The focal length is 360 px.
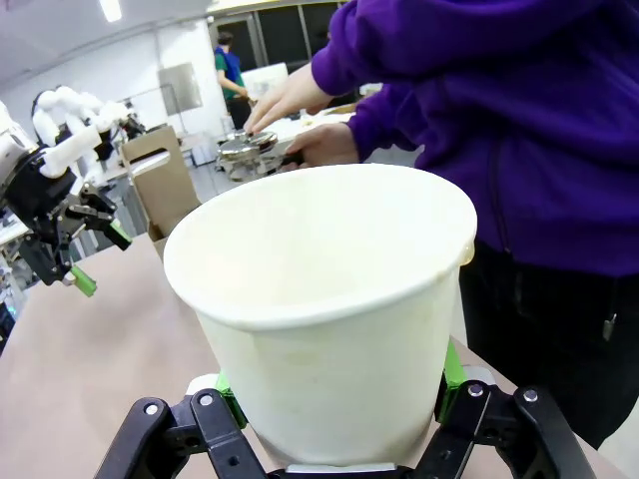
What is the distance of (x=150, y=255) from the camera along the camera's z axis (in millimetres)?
646

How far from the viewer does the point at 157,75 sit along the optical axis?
201.93 inches

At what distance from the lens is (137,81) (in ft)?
16.44

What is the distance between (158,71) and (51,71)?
1.92m

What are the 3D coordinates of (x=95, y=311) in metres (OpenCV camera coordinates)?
(-0.361, 0.104, 0.502)

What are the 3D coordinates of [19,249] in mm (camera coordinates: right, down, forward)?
(-335, 3, 306)

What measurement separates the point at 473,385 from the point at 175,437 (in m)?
0.09

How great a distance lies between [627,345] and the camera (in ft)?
0.87

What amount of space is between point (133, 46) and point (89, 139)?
6.14m

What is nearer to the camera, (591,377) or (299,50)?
(591,377)

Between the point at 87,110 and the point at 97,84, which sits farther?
the point at 97,84

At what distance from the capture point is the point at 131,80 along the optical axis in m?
4.96

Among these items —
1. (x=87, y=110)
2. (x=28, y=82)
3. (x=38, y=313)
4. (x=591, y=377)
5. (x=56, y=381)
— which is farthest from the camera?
(x=28, y=82)

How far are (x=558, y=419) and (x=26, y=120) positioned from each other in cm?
680.2

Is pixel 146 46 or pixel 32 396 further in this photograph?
pixel 146 46

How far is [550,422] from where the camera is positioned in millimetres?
73

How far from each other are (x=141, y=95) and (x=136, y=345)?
19.811 ft

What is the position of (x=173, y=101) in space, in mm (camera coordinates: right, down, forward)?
(-2444, -2435, 5399)

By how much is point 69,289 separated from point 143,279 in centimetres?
19.5

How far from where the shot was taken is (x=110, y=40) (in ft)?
14.92

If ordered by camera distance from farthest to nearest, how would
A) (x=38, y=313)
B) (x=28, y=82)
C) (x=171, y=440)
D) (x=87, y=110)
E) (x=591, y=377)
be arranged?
(x=28, y=82) > (x=87, y=110) > (x=38, y=313) > (x=591, y=377) > (x=171, y=440)

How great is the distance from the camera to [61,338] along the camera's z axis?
0.45 m

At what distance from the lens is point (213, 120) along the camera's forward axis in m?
5.80
